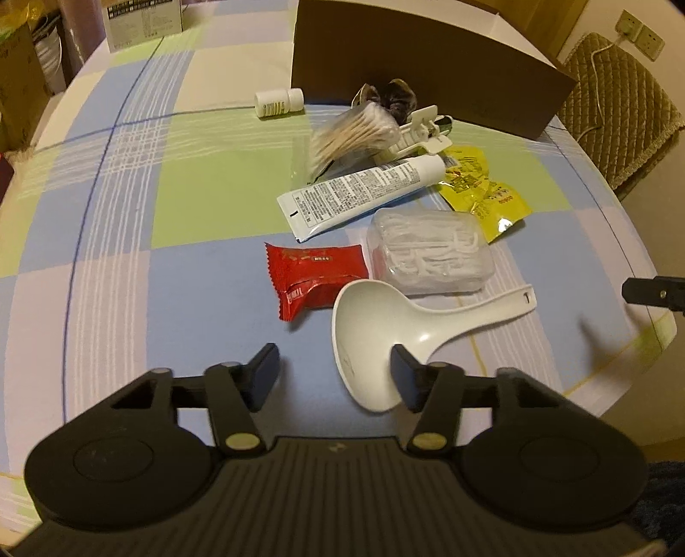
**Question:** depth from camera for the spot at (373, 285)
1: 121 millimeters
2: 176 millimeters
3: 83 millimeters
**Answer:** 2: 176 millimeters

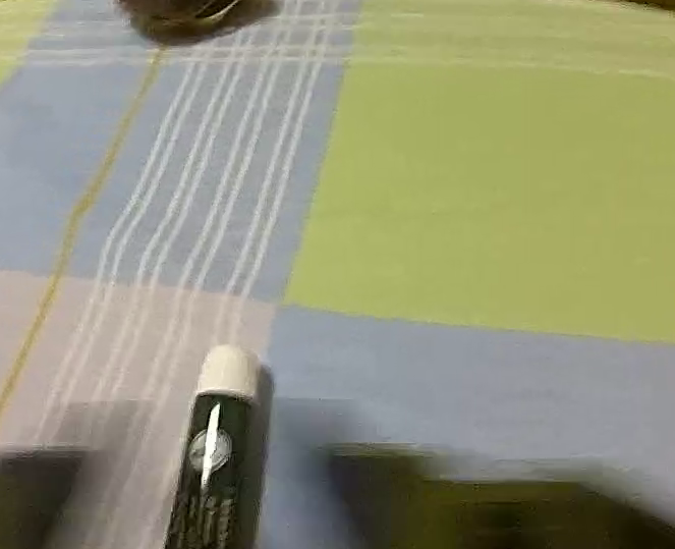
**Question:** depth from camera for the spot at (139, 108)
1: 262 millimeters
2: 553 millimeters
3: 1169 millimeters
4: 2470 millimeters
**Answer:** 1: 262 millimeters

